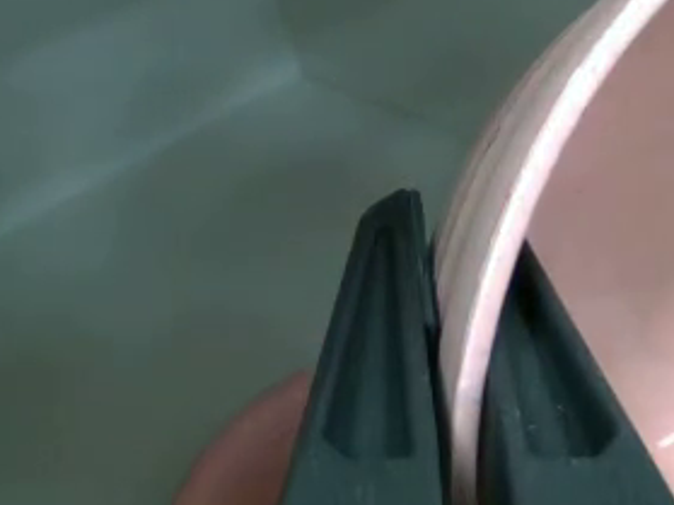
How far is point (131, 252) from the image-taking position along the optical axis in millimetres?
543

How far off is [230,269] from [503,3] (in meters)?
0.227

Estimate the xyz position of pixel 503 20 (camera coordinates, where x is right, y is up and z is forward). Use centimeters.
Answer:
(9.5, 13.0, 44.9)

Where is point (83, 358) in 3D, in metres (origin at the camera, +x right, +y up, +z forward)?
(-0.146, -0.063, 0.470)

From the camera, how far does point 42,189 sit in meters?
0.571

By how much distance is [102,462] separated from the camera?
395 millimetres

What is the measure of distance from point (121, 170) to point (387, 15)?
22.5 cm

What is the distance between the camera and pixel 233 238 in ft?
1.741

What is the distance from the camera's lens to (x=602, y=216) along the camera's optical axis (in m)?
0.151

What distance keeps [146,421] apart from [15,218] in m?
0.231

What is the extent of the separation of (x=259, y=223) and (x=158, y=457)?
0.636 ft

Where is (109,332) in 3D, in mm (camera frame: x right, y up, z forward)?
(-135, -49, 484)

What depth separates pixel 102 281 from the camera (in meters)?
0.528

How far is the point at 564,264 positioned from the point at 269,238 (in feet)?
1.257

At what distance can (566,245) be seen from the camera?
5.84 inches

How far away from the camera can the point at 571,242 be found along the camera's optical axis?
149mm

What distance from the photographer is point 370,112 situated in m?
0.575

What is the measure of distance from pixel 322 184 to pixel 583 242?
38.5 cm
